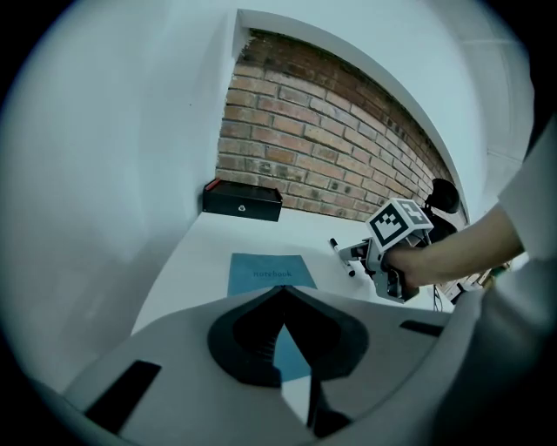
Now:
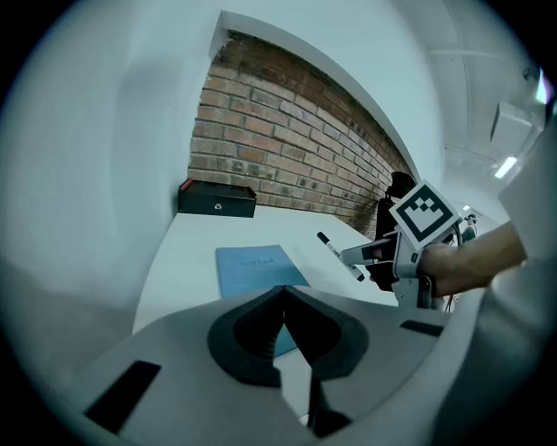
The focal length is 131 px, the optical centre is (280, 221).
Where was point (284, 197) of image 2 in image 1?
[313, 201]
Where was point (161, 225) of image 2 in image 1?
[185, 223]
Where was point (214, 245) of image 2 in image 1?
[232, 249]
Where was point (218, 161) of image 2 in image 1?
[245, 162]
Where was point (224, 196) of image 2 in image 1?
[249, 198]
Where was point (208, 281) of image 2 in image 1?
[217, 289]
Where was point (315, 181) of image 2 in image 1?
[348, 185]
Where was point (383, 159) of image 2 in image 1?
[423, 164]
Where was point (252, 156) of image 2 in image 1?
[281, 156]
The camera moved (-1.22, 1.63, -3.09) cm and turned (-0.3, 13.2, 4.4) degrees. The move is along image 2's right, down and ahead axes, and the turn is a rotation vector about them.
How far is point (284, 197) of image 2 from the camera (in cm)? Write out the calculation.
In image 1: (313, 201)
Lens distortion: small
Without the rotation = (313, 201) rotated by (0.3, -13.2, -4.4) degrees = (281, 200)
Parallax in x = 281 - 284 = -3 px, too small to triangulate
Depth ≈ 63.7 cm
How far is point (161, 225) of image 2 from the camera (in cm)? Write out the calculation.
In image 1: (185, 223)
Lens distortion: too large to triangulate
Depth ≈ 27.7 cm
